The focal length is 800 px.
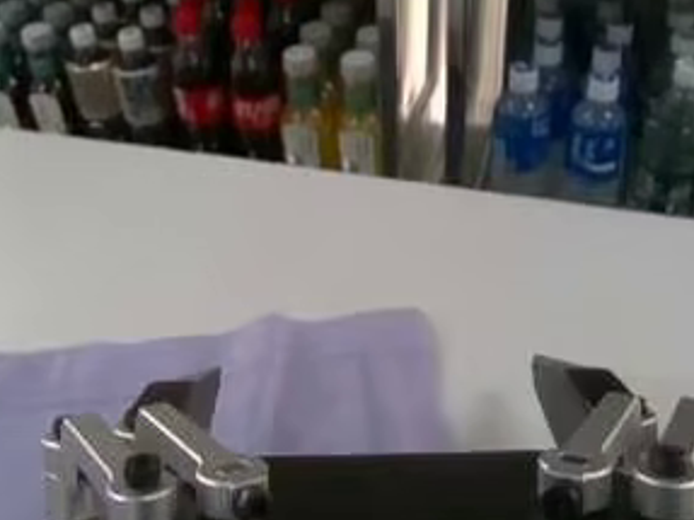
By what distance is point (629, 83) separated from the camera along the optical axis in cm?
84.6

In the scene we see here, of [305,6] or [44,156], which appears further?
[305,6]

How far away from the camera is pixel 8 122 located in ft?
3.479

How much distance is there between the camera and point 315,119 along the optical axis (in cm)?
91.9

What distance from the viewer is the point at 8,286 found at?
28.6cm

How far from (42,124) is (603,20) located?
0.722 meters

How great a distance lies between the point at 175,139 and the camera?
0.999 meters

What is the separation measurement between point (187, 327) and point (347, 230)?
6.9cm

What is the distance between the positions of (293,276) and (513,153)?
0.626 m

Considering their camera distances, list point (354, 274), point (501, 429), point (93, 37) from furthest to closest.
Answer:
1. point (93, 37)
2. point (354, 274)
3. point (501, 429)

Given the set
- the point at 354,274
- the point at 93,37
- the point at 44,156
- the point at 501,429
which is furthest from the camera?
the point at 93,37

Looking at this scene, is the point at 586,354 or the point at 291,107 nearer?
the point at 586,354

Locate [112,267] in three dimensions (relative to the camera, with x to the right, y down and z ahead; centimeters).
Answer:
(-8.4, 0.2, 29.0)

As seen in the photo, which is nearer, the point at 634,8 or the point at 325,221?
the point at 325,221

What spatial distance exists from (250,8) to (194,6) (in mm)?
75

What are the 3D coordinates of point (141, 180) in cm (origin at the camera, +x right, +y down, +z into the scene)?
(-8.5, -3.3, 33.0)

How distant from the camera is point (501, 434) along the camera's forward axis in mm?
224

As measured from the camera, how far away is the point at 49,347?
0.261 metres

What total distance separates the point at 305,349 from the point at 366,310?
2.5cm

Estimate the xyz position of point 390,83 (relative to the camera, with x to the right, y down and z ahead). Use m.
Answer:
(0.044, -0.180, 0.807)

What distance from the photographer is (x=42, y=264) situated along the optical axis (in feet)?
0.964

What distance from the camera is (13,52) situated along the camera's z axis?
40.99 inches

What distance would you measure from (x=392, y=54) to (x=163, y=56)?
0.324m
